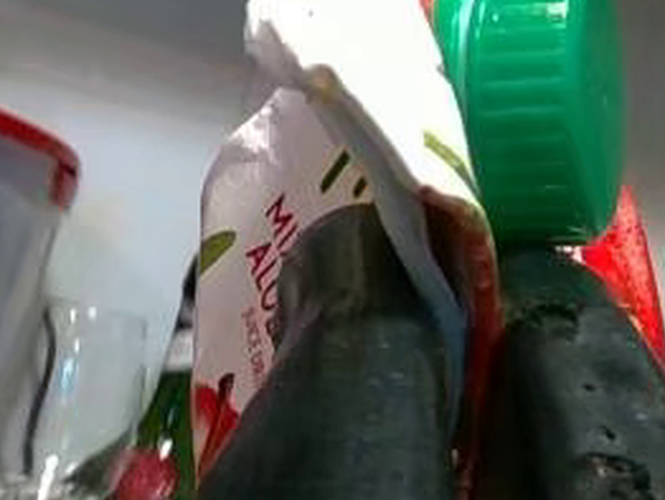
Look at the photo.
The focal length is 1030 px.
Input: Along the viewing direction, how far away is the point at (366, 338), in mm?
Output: Roughly 69 millimeters.
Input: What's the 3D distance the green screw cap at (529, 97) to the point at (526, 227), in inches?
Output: That's roughly 0.4 inches.
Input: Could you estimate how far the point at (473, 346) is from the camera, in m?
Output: Maybe 0.078 meters.
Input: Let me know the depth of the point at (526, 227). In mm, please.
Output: 88 millimeters or so.
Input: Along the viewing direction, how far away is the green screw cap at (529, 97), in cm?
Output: Roughly 8.6 centimeters.
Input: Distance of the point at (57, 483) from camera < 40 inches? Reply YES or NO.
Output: YES
